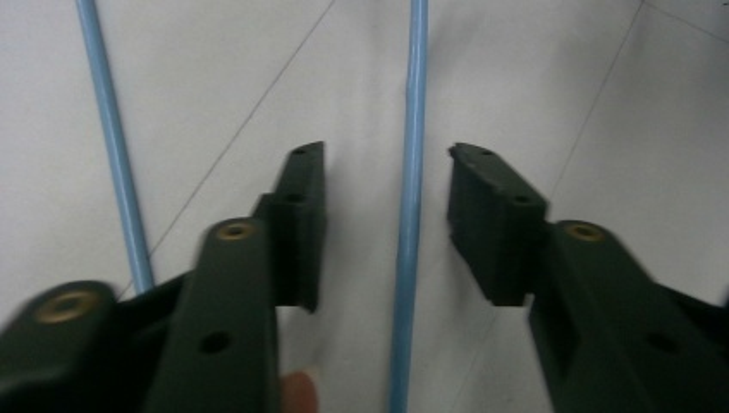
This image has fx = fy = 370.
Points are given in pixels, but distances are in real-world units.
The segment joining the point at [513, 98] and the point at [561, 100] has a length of 0.016 m.
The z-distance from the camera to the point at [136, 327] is 0.066 m.
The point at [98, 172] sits 0.109 m from the camera.
